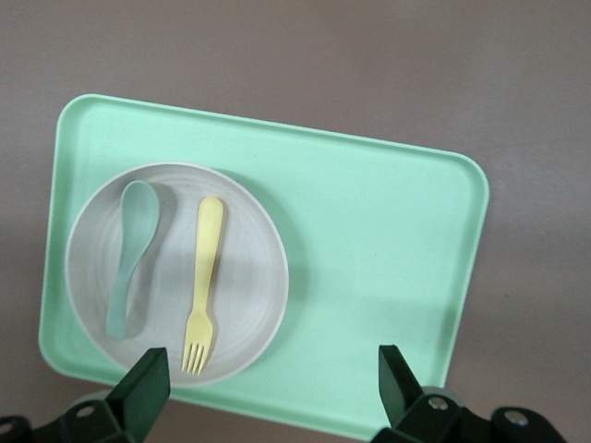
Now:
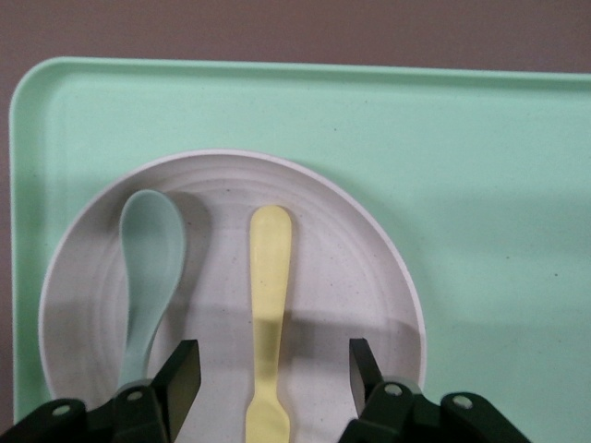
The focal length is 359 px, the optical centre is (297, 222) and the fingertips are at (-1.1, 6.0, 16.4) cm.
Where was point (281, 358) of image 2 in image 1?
[211, 289]
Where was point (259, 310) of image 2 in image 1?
[199, 259]
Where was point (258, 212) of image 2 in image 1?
[204, 200]
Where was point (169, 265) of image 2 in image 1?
[148, 227]
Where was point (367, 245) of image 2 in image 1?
[264, 226]
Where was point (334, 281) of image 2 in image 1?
[246, 245]
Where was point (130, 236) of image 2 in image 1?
[126, 207]
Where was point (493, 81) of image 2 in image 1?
[347, 140]
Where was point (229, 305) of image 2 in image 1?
[182, 254]
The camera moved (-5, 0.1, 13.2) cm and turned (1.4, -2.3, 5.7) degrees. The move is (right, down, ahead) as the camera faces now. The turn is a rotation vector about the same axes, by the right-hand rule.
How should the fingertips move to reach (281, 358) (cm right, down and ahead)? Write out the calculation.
Match in image 1: (211, 289)
Lens distortion: small
Without the rotation = (211, 289) rotated by (-1.4, 2.3, -5.7) degrees = (233, 305)
Shift in y = 305 − 358 = -53 px
Pixels from centre = 305 − 222 = 83 px
Depth = (focal length × move down − pixels from centre × move ahead) ÷ shift = (359 × 0.1 − 83 × 13.2) ÷ (-53) = (35.9 − 1095.6) ÷ (-53) = -1059.7 ÷ (-53) = 20.0 cm
Right of the camera = (x − centre x) × depth ÷ focal length = (281 − 297) × 20.0 ÷ 359 = -0.9 cm
Down from the camera = (y − centre y) × depth ÷ focal length = (358 − 222) × 20.0 ÷ 359 = 7.6 cm
Offset = (right, down, depth) − fingertips = (-0.9, 7.6, 20.0) − (-1.1, 6.0, 16.4) = (0.2, 1.6, 3.6) cm
Would the fingertips close on that exact spot? no
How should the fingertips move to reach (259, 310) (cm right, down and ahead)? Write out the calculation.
Match in image 1: (199, 259)
Lens distortion: small
Without the rotation = (199, 259) rotated by (-1.4, 2.3, -5.7) degrees = (219, 276)
Shift in x = 219 − 259 = -40 px
Pixels from centre = 219 − 297 = -78 px
Depth = (focal length × move right − pixels from centre × move ahead) ÷ shift = (359 × (-5) − (-78) × 13.2) ÷ (-40) = (-1795 − (-1029.6)) ÷ (-40) = -765.4 ÷ (-40) = 19.1 cm
Right of the camera = (x − centre x) × depth ÷ focal length = (259 − 297) × 19.1 ÷ 359 = -2.0 cm
Down from the camera = (y − centre y) × depth ÷ focal length = (310 − 222) × 19.1 ÷ 359 = 4.7 cm
Offset = (right, down, depth) − fingertips = (-2.0, 4.7, 19.1) − (-1.1, 6.0, 16.4) = (-0.9, -1.3, 2.7) cm
Would the fingertips close on that exact spot? no
